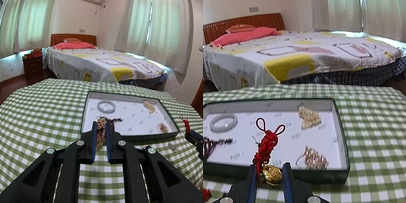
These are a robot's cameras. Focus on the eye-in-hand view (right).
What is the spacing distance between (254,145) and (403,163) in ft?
0.907

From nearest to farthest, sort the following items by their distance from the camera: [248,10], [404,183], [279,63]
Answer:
1. [404,183]
2. [279,63]
3. [248,10]

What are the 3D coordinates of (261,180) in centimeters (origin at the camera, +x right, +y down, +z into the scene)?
(-2.9, 5.6, 10.7)

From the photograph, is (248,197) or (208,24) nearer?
(248,197)

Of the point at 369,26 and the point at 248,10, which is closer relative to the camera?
the point at 369,26

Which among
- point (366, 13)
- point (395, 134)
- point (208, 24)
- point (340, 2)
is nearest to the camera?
point (395, 134)

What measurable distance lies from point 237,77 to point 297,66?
1.249 feet

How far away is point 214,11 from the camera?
2.057 meters

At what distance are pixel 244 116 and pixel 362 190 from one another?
0.305 meters

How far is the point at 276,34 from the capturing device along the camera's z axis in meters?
2.248

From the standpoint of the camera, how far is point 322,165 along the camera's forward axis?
0.769 ft

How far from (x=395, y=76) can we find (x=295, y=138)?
1.521m

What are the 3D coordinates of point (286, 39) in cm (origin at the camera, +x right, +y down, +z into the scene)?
(-14.5, -58.9, 148.8)

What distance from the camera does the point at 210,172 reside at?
0.714ft

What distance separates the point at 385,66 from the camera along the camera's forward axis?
1.114 m

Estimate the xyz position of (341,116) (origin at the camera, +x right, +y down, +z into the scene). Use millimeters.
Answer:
(86, 33, 378)

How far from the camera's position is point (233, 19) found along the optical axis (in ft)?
7.379

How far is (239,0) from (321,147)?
2855 mm

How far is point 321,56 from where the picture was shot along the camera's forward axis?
737 mm

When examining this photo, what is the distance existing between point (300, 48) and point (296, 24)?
1944 millimetres

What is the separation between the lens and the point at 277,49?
87.7 centimetres

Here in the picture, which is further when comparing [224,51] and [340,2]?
[340,2]

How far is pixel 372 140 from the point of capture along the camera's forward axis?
30.0 centimetres
